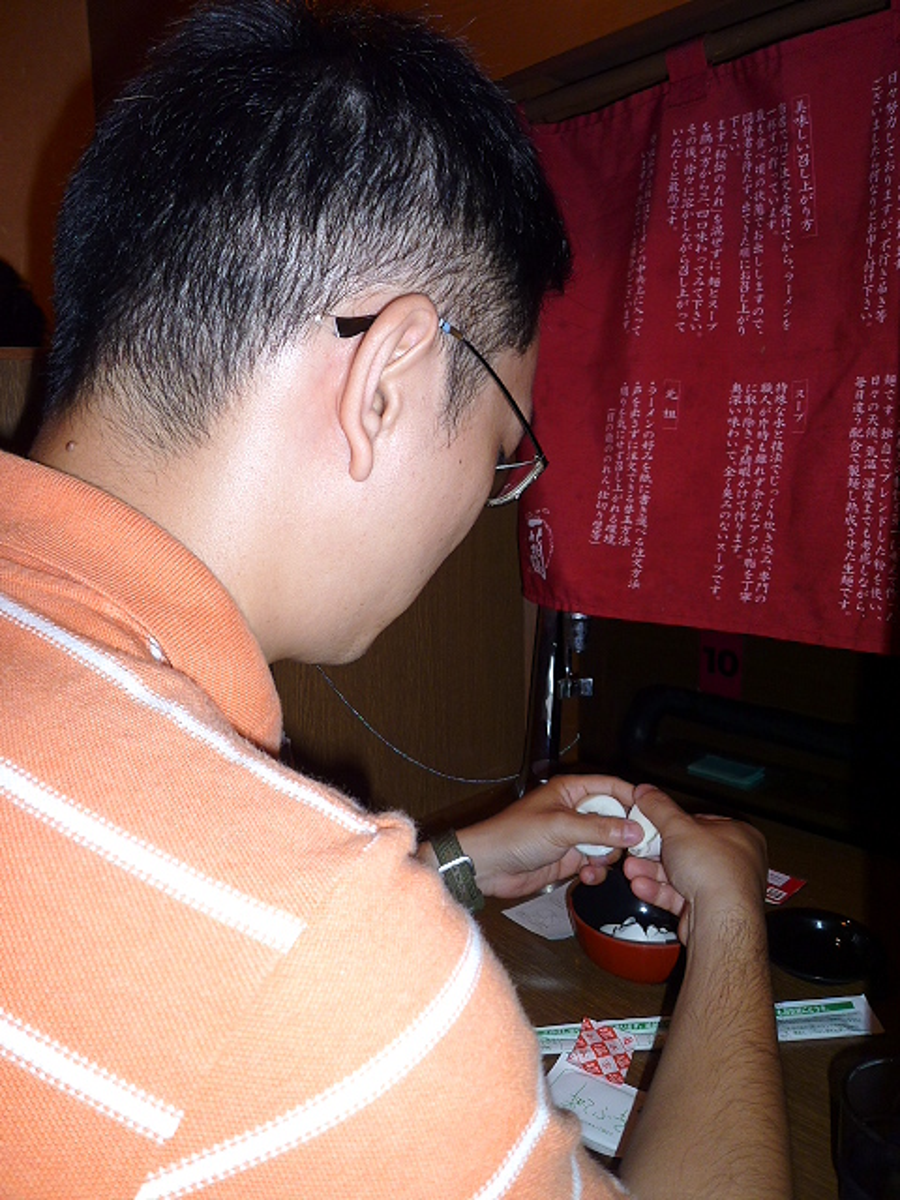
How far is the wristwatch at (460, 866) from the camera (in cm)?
61.7
